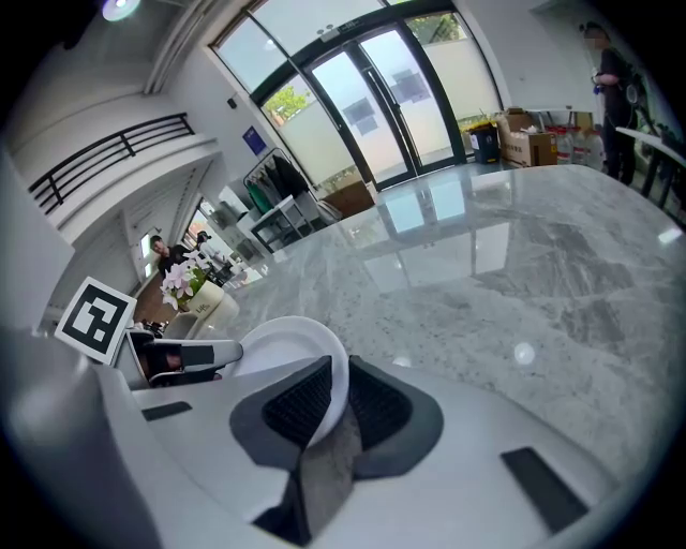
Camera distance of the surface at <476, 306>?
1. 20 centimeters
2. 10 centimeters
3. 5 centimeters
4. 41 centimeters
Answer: 2
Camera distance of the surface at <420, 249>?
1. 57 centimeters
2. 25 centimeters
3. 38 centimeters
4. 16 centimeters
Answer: 4
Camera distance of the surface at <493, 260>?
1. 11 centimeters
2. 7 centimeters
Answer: 1
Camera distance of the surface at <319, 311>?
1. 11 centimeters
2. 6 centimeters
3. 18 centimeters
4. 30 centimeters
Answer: 3
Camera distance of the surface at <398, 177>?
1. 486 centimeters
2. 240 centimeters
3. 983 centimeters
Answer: 2
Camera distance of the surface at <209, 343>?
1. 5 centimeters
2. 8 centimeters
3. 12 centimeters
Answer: 3
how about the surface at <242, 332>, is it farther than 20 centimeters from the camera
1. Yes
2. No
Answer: 1
